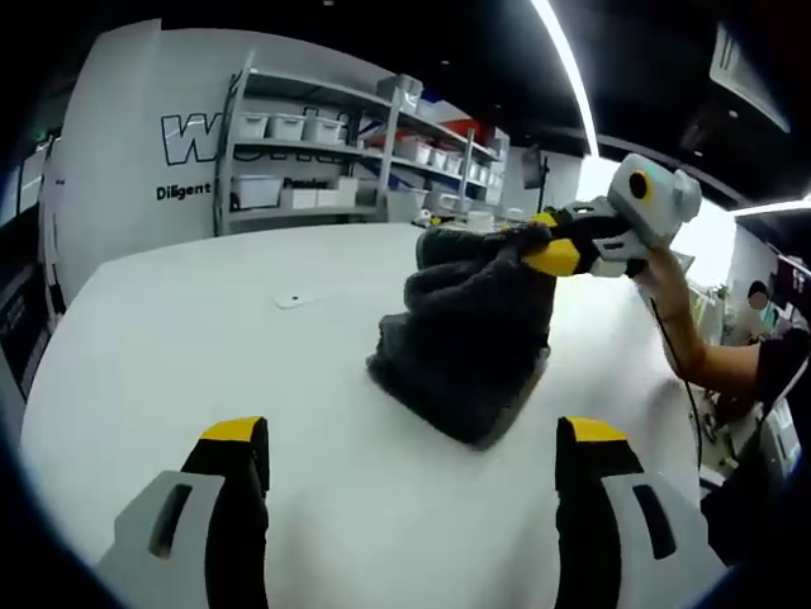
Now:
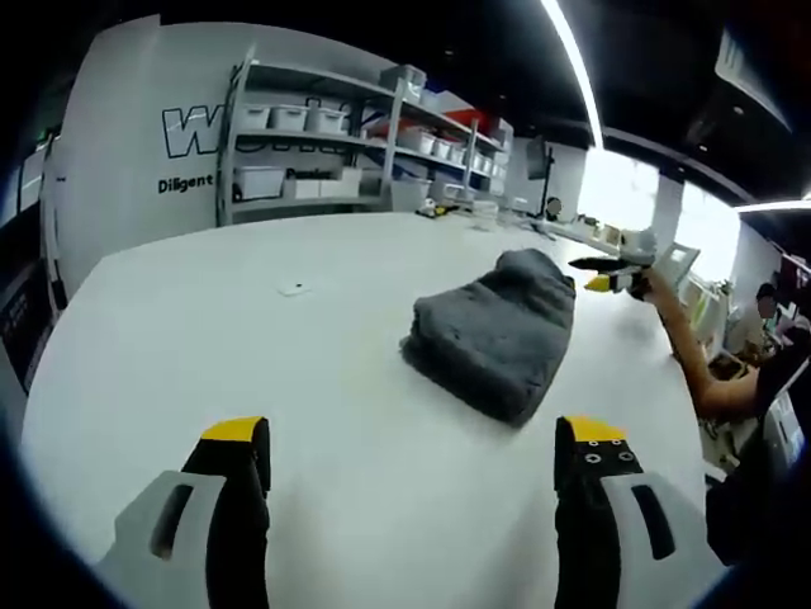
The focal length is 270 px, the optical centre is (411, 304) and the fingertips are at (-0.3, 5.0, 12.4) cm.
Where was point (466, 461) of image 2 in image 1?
[439, 480]
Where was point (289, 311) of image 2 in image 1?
[283, 323]
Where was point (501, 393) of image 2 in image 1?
[467, 417]
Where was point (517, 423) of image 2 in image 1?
[484, 446]
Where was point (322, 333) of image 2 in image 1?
[316, 345]
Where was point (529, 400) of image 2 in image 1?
[496, 423]
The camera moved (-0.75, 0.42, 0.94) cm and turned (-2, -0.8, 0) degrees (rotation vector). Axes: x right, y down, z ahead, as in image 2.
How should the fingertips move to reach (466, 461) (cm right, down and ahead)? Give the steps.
Match in image 1: (439, 480)
Lens distortion: too large to triangulate
Estimated depth ≈ 16.1 cm
Right of the camera ≈ 3.9 cm
Down from the camera ≈ 10.8 cm
Offset = (right, down, depth) - fingertips = (3.9, 10.8, 16.1) - (-0.3, 5.0, 12.4) = (4.2, 5.8, 3.7) cm
Between the fingers? no
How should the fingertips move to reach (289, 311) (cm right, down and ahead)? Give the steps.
Match in image 1: (283, 323)
Lens distortion: small
Corrected for the turn = (283, 323) rotated by (2, 0.8, 0) degrees = (288, 313)
Disparity in y = 313 - 311 = 2 px, too small to triangulate
Estimated depth ≈ 30.8 cm
Right of the camera ≈ -14.9 cm
Down from the camera ≈ 0.8 cm
Offset = (right, down, depth) - fingertips = (-14.9, 0.8, 30.8) - (-0.3, 5.0, 12.4) = (-14.6, -4.2, 18.4) cm
Between the fingers? no
